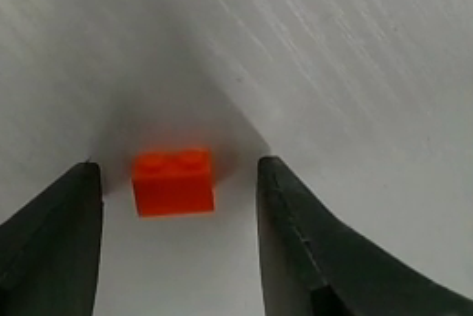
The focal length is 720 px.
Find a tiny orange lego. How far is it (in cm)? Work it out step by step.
Location: (174, 181)
Opposite edges: (132, 187), (214, 180)
Size in pixels = sqrt((214 - 132)**2 + (187 - 180)**2) = 82 px
Physical size ~ 1.7 cm
Depth = focal length * physical size / size in pixels = 720 * 1.7 / 82 = 14.9 cm
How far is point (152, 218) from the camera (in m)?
0.156
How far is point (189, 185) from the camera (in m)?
0.145
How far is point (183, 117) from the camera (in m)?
0.145
